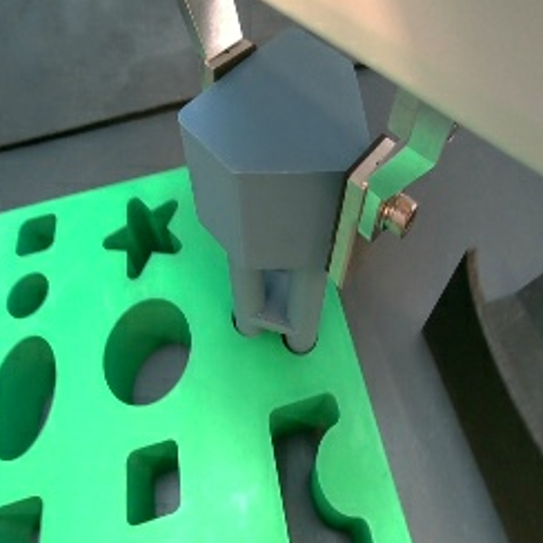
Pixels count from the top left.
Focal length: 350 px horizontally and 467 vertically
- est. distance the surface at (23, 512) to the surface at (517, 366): 31.8 cm
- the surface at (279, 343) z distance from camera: 21.1 cm
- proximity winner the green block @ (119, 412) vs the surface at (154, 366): the green block @ (119, 412)
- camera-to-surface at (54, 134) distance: 37.4 cm
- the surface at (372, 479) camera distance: 17.6 cm
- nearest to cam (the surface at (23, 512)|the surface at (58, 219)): the surface at (23, 512)
